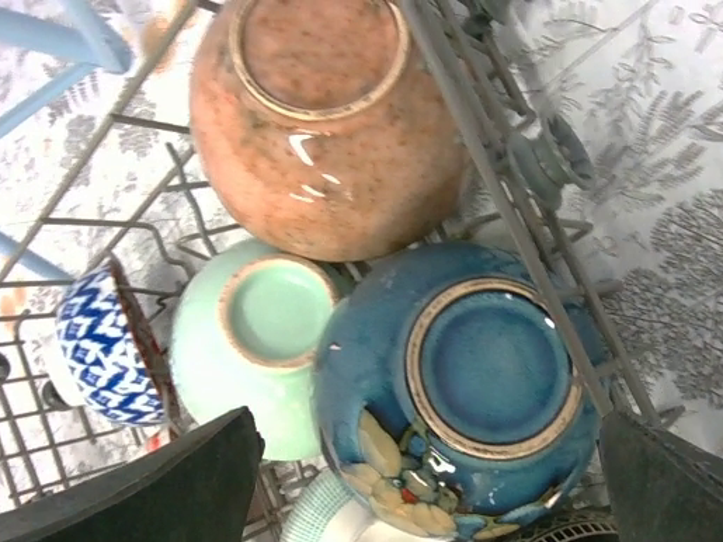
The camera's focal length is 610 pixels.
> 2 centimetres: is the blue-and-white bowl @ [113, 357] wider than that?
yep
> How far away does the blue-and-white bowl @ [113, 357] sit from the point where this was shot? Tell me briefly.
Approximately 33.4 centimetres.
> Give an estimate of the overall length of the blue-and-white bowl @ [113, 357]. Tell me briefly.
I'd guess 9.3 centimetres.
